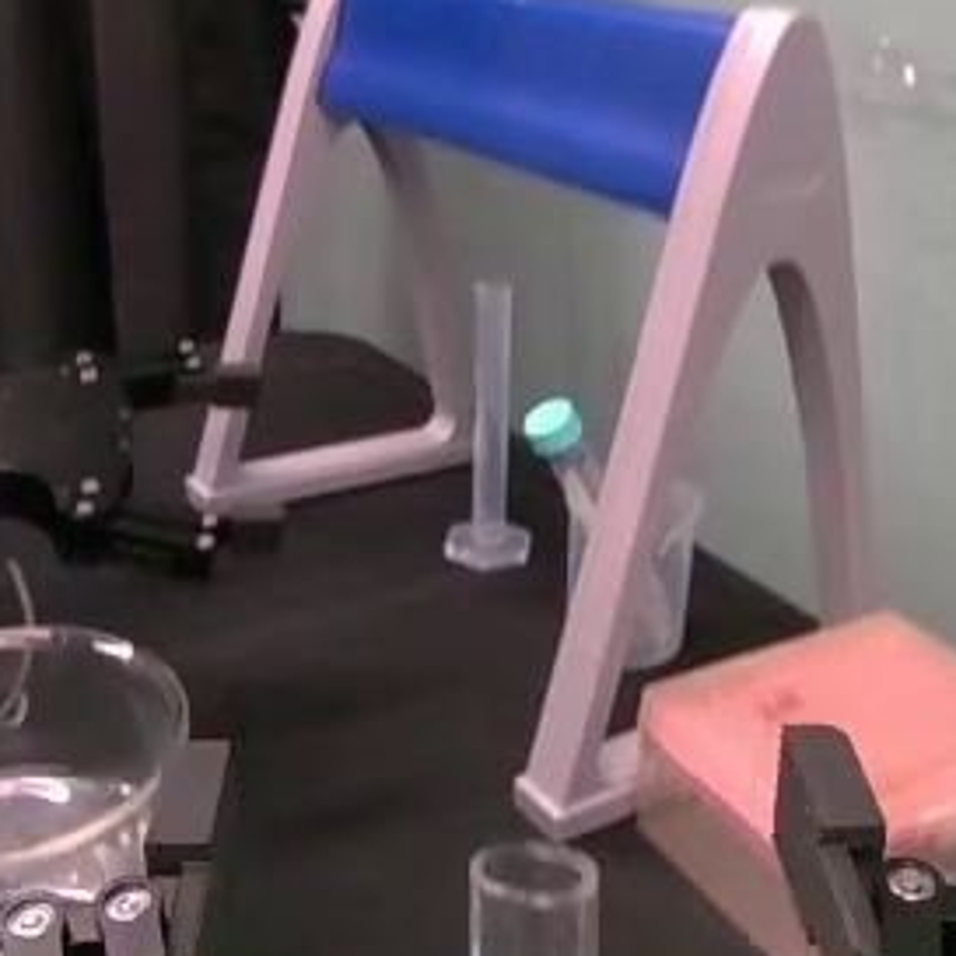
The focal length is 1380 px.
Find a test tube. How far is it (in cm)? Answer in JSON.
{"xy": [534, 894], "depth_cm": 18.6}
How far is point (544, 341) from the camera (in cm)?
123.9
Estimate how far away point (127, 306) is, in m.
1.060
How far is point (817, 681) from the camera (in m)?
0.464
